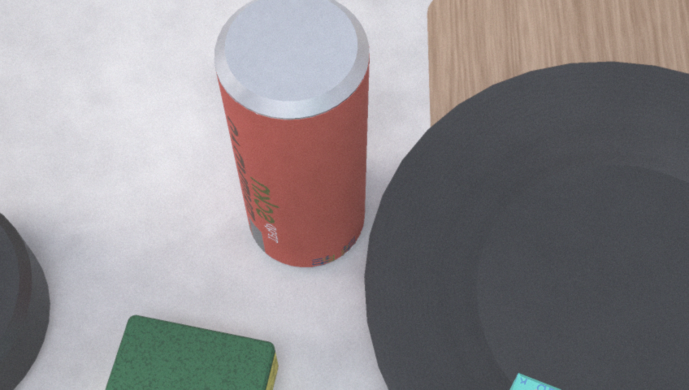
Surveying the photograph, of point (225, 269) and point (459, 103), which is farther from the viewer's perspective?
point (459, 103)

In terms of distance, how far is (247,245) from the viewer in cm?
44.2

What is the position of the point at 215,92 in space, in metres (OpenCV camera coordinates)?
(-0.063, -0.051, 0.480)

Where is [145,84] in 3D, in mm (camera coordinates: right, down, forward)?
(-98, -54, 483)

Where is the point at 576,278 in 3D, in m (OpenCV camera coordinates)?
(0.102, 0.037, 0.429)

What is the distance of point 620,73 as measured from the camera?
464 mm

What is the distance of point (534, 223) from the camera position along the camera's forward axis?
1.448 ft

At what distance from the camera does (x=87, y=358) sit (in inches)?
16.48

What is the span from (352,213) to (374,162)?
61 mm

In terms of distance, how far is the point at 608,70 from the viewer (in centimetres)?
46.5

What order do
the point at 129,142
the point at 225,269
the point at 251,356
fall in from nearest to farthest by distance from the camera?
the point at 251,356
the point at 225,269
the point at 129,142

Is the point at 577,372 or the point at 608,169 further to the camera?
the point at 608,169

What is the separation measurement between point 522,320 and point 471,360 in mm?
30

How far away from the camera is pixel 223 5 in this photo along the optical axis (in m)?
0.505

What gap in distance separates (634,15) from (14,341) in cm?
33.7

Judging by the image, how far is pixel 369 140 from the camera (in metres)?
0.467

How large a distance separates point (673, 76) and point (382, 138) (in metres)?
0.141

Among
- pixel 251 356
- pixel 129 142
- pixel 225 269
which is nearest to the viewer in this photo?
pixel 251 356

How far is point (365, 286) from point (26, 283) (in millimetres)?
140

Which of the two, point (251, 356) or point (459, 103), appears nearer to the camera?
point (251, 356)

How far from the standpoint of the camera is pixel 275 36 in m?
0.331

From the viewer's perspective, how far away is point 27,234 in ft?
1.462

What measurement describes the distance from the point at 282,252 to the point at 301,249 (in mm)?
11
